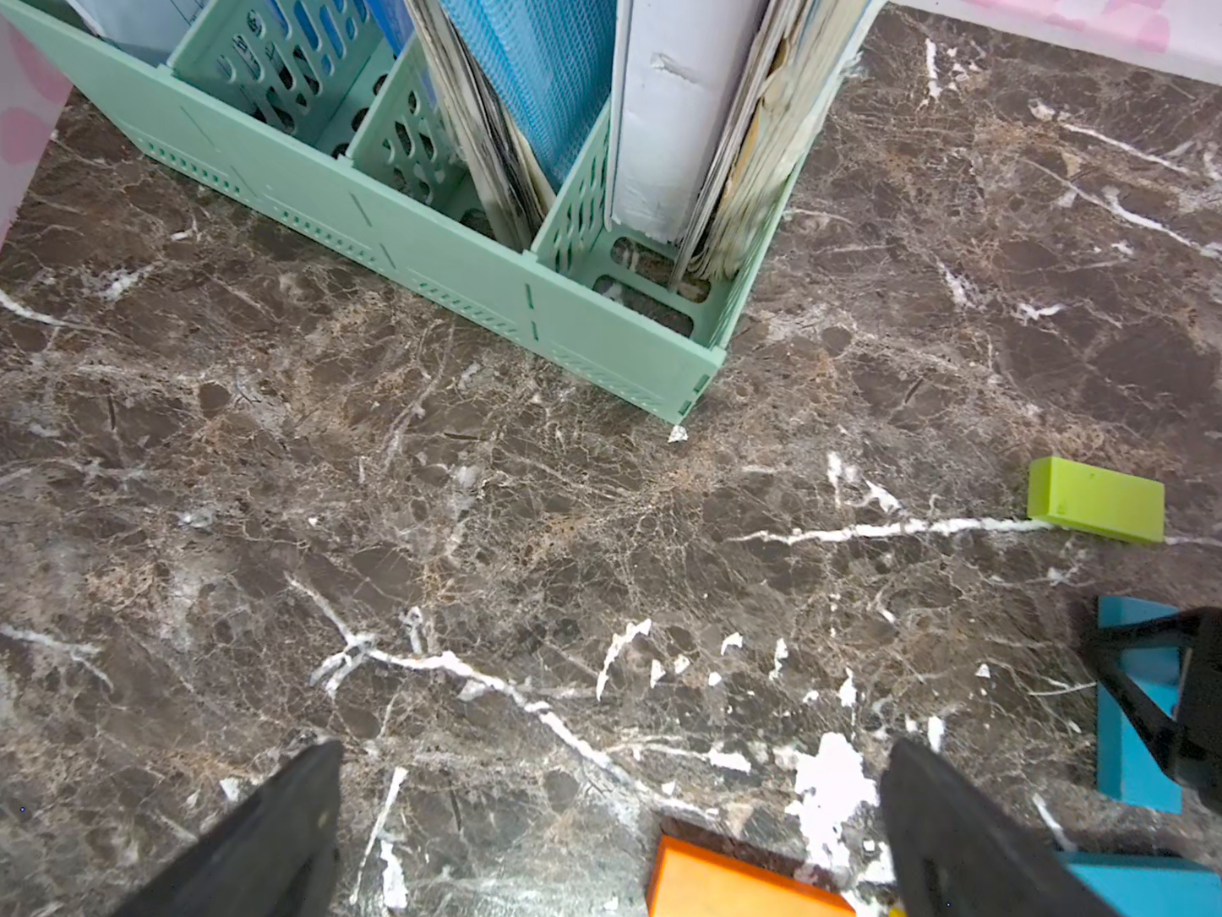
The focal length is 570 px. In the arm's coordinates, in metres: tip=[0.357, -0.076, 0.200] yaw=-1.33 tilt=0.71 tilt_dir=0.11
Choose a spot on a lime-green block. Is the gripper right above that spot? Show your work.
Lime-green block: pixel (1088, 499)
Going straight down, the gripper lands at: (568, 658)
Offset right in the picture: about 0.262 m
Offset up in the picture: about 0.072 m
Picture right, in the arm's axes = (cos(yaw), sin(yaw)) = (cos(-1.33), sin(-1.33)) = (0.238, -0.971)
Picture up, in the arm's axes = (-sin(yaw), cos(yaw)) = (0.971, 0.238)
Move = offset right * picture right + offset up * picture up = 0.262 * (0.238, -0.971) + 0.072 * (0.971, 0.238) = (0.132, -0.237) m
New position = tip + move = (0.357, -0.076) + (0.132, -0.237) = (0.489, -0.313) m
Length of the move = sqrt(0.132^2 + (-0.237)^2) = 0.271 m
Lined up (within 0.02 m)? 0.271 >= 0.02, so no
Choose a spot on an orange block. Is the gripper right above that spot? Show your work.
Orange block: pixel (722, 900)
Going straight down, the gripper lands at: (568, 658)
Offset right in the picture: about 0.069 m
Offset up in the picture: about -0.095 m
Picture right, in the arm's axes = (cos(yaw), sin(yaw)) = (cos(-1.33), sin(-1.33)) = (0.238, -0.971)
Picture up, in the arm's axes = (-sin(yaw), cos(yaw)) = (0.971, 0.238)
Move = offset right * picture right + offset up * picture up = 0.069 * (0.238, -0.971) + (-0.095) * (0.971, 0.238) = (-0.076, -0.090) m
New position = tip + move = (0.357, -0.076) + (-0.076, -0.090) = (0.281, -0.166) m
Length of the move = sqrt((-0.076)^2 + (-0.090)^2) = 0.118 m
Lined up (within 0.02 m)? 0.118 >= 0.02, so no
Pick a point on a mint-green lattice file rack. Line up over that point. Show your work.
Mint-green lattice file rack: pixel (283, 107)
Going straight down, the gripper lands at: (568, 658)
Offset right in the picture: about -0.147 m
Offset up in the picture: about 0.249 m
Picture right, in the arm's axes = (cos(yaw), sin(yaw)) = (cos(-1.33), sin(-1.33)) = (0.238, -0.971)
Picture up, in the arm's axes = (-sin(yaw), cos(yaw)) = (0.971, 0.238)
Move = offset right * picture right + offset up * picture up = -0.147 * (0.238, -0.971) + 0.249 * (0.971, 0.238) = (0.207, 0.202) m
New position = tip + move = (0.357, -0.076) + (0.207, 0.202) = (0.564, 0.126) m
Length of the move = sqrt(0.207^2 + 0.202^2) = 0.289 m
Already lined up (within 0.02 m)? 0.289 >= 0.02, so no
